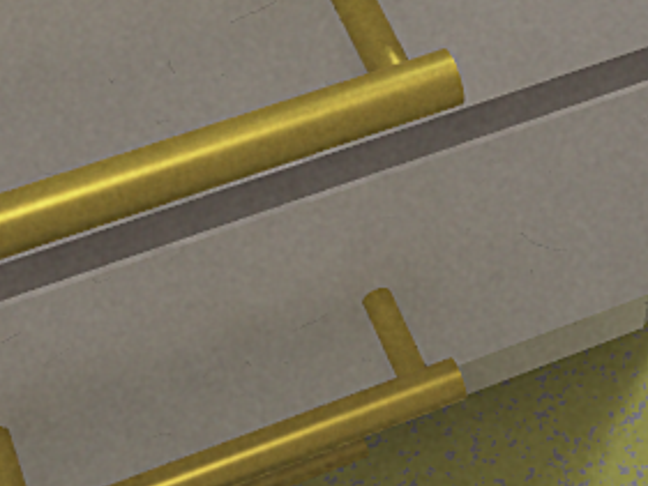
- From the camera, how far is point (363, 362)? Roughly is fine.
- 43 centimetres.
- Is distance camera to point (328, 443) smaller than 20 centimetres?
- No.
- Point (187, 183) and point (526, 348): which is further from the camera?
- Point (526, 348).
